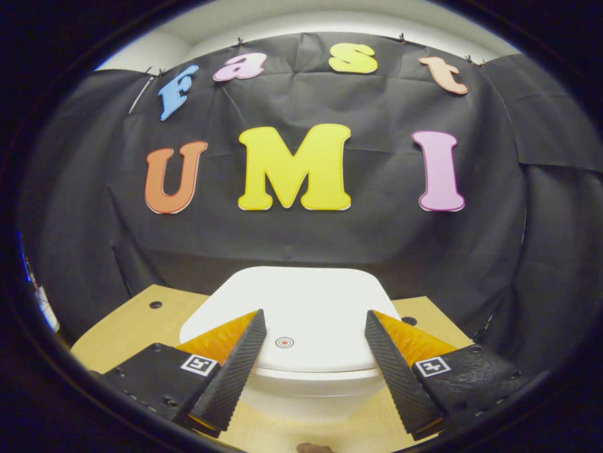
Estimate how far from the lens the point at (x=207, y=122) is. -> 61.2 cm
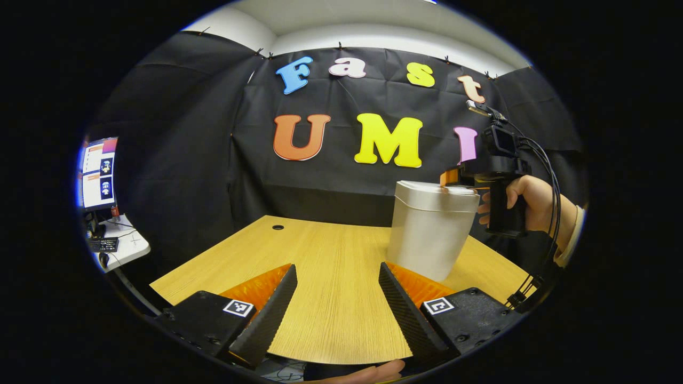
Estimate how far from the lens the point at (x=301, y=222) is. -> 79.8 cm
